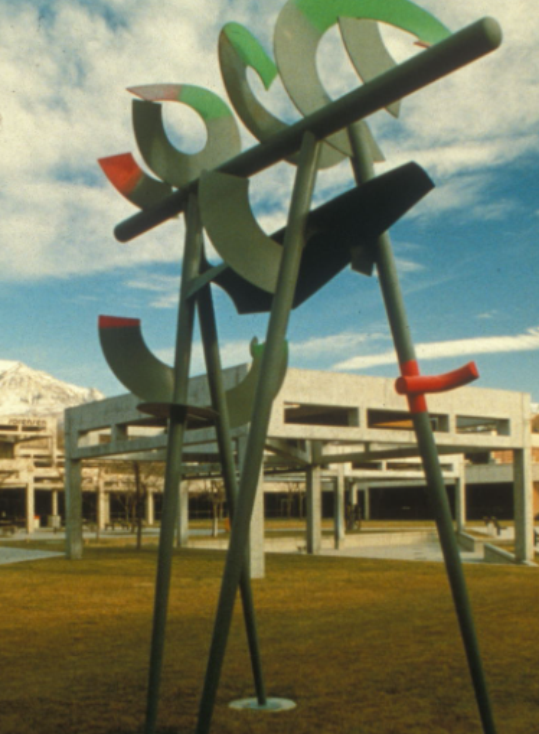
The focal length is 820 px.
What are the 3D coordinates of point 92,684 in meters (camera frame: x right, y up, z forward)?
(-1.59, -2.85, 7.24)

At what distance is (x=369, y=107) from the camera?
4666 millimetres

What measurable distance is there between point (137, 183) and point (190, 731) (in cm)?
391

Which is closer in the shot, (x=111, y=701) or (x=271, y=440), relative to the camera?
(x=111, y=701)

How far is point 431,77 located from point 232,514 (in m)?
2.91

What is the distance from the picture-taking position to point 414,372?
5.00m

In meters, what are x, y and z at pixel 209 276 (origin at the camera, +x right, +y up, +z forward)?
(-0.39, 0.59, 5.40)

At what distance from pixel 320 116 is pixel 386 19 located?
76 centimetres

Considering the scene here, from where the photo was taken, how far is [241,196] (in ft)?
16.1

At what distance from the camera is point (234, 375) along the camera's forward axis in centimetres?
1882

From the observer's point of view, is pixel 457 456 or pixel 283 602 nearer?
pixel 283 602

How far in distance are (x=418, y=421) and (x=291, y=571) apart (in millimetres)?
15353

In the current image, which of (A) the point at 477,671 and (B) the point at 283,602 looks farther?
(B) the point at 283,602

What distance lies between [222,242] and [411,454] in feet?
55.7

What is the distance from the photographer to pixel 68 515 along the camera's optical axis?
24.5 meters

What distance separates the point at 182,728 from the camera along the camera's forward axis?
5.70m

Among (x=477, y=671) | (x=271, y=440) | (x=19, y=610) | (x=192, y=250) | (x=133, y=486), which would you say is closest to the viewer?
(x=477, y=671)

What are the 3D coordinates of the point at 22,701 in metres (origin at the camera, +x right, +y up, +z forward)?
(-2.02, -2.73, 6.60)

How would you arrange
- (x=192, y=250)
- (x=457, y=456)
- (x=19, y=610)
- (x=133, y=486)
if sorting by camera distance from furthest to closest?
(x=133, y=486), (x=457, y=456), (x=19, y=610), (x=192, y=250)

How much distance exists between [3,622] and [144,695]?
5494mm

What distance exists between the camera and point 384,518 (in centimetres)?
6648

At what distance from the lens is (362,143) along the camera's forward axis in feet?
17.2

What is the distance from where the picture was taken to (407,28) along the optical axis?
501 cm
